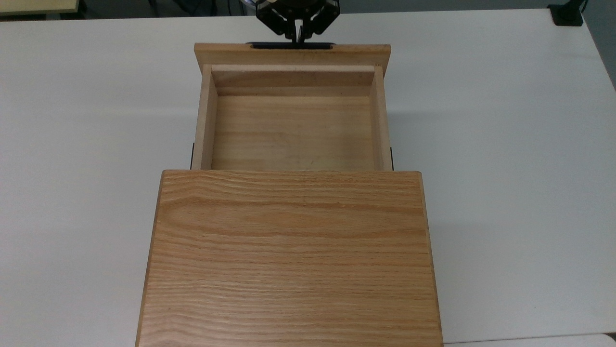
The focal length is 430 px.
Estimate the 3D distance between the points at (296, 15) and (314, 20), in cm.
4.5
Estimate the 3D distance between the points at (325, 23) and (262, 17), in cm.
9.9
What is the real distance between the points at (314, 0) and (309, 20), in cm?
5.7
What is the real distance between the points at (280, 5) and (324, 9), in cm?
6.9
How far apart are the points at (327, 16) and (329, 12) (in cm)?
0.7
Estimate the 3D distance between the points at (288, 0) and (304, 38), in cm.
11.4
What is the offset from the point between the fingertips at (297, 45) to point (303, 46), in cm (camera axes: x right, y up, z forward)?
1.0, -0.7, -1.1
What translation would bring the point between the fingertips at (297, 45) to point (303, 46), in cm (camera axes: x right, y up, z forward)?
1.1, -0.6, -1.5
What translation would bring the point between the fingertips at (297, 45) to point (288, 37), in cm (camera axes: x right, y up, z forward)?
-1.4, 0.3, -2.9
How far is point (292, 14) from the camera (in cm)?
64.0
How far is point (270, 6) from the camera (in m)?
0.64
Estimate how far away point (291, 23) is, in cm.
66.2
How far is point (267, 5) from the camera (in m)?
0.64
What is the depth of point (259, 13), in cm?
64.4
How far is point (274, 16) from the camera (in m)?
0.67
